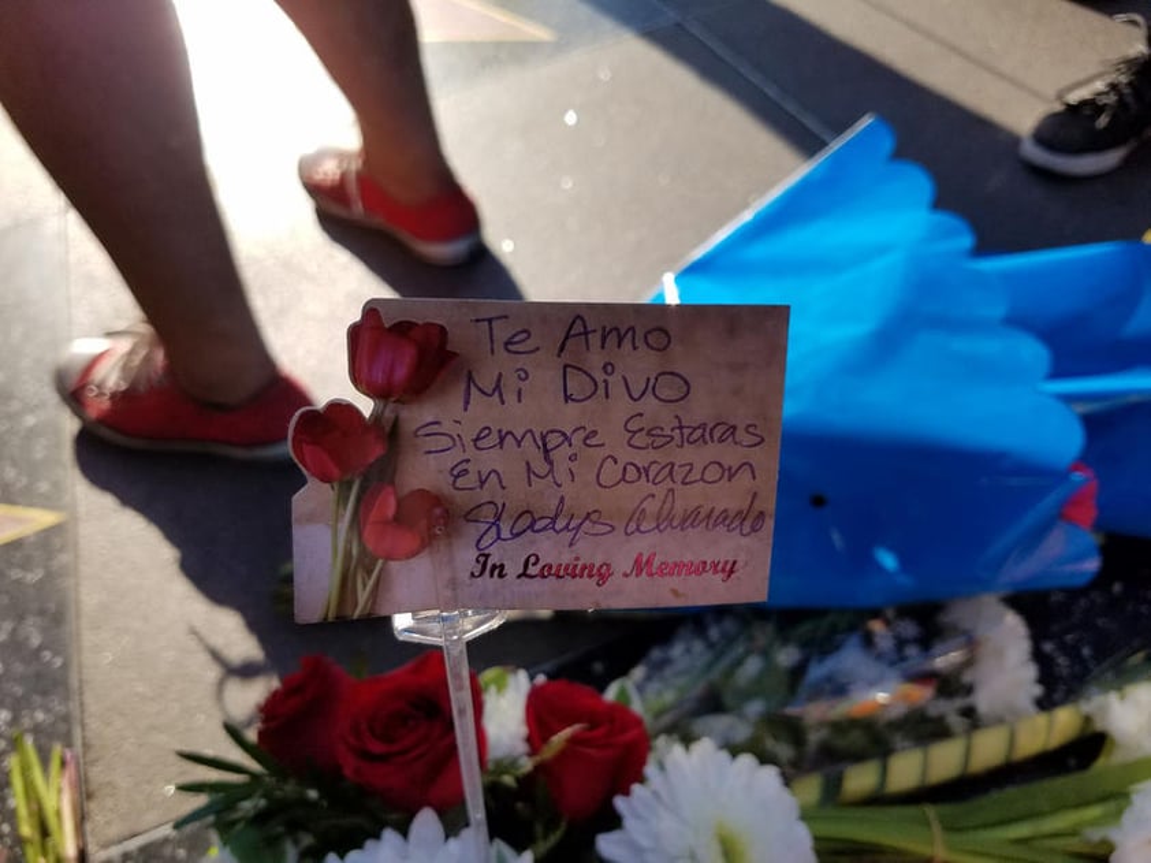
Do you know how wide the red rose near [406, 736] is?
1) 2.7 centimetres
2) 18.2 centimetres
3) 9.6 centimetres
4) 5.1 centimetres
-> 4)
